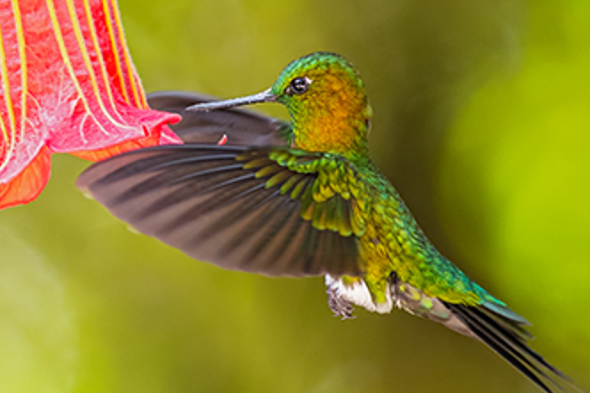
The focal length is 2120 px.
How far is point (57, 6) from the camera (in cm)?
36.7
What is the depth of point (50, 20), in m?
0.37
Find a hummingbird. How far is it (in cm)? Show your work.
Position in the image: (302, 207)
Edge pixels: (150, 104), (569, 381)
Apparent size = √((569 − 150)² + (381 − 104)²) = 502 px
Real size ≈ 11.5 cm
Distance from the camera = focal length × real size ÷ apparent size = 2120 × 11.5 ÷ 502 = 48.6 cm
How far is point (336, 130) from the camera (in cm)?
49.9
